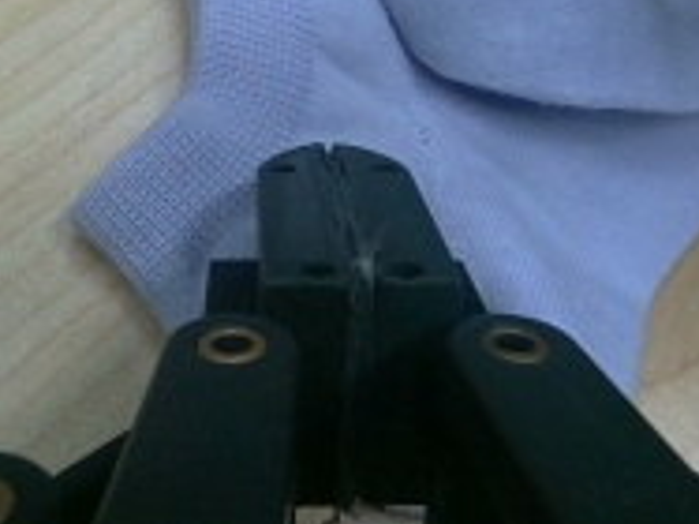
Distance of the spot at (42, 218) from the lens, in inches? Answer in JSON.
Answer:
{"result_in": 4.3}
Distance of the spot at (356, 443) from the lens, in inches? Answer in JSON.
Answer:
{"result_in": 3.1}
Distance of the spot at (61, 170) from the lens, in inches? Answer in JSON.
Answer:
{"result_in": 4.4}
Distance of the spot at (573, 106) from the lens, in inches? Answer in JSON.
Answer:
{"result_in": 4.7}
